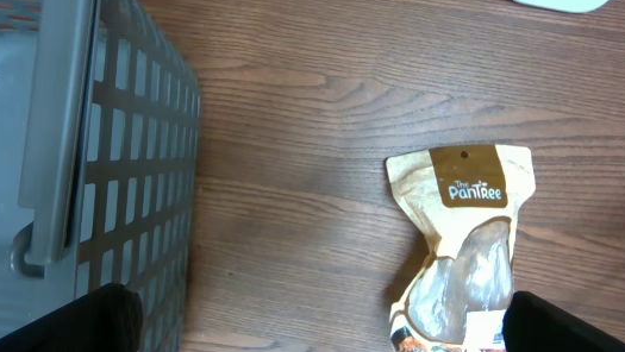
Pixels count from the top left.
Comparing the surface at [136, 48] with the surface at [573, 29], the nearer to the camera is the surface at [136, 48].
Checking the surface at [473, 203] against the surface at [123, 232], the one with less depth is the surface at [123, 232].
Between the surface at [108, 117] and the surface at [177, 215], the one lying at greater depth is the surface at [177, 215].
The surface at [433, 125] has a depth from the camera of 404 mm.
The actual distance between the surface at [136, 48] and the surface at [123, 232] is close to 102 mm.
